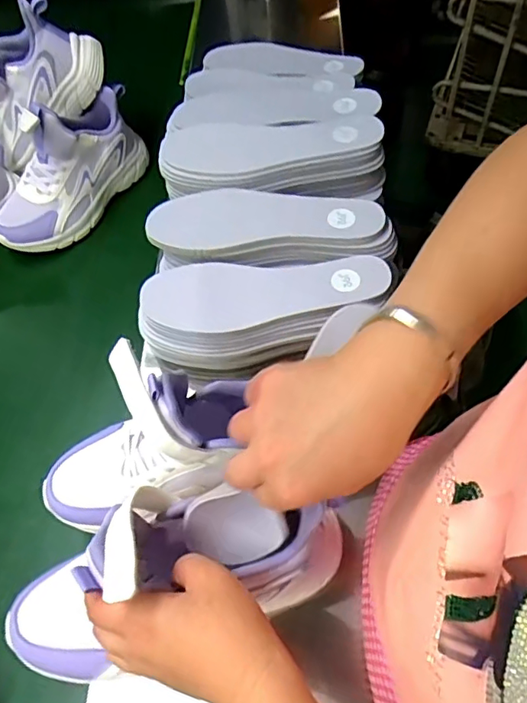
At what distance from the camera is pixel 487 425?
252 mm

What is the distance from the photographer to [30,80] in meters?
0.643

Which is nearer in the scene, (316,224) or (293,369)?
(293,369)

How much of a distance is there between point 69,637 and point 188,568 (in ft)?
0.425

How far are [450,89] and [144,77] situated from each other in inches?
36.41

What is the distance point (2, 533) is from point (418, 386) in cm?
42.5

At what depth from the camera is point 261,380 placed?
0.890ft

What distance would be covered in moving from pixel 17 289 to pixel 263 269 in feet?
1.105

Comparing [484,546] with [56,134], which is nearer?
[484,546]

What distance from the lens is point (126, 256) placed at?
2.218 ft

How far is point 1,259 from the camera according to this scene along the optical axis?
0.680 m

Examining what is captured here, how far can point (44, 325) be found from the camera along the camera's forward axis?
24.25 inches

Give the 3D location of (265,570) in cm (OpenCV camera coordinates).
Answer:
(0.1, 14.5, 34.7)

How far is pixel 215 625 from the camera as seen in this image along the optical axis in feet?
0.894

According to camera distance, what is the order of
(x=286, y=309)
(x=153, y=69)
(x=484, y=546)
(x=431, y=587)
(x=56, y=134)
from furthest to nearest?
(x=153, y=69)
(x=56, y=134)
(x=286, y=309)
(x=431, y=587)
(x=484, y=546)

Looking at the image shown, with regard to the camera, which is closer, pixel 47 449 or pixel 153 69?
pixel 47 449

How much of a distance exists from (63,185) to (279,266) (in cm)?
32.0

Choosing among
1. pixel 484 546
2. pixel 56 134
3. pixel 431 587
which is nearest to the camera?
pixel 484 546

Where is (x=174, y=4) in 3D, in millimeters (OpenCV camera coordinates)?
(-191, -749, 1147)

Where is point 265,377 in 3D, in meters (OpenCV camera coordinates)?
(0.001, 0.014, 0.271)

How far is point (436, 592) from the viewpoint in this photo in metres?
0.255

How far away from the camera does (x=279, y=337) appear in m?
0.480

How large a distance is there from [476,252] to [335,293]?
0.222 m
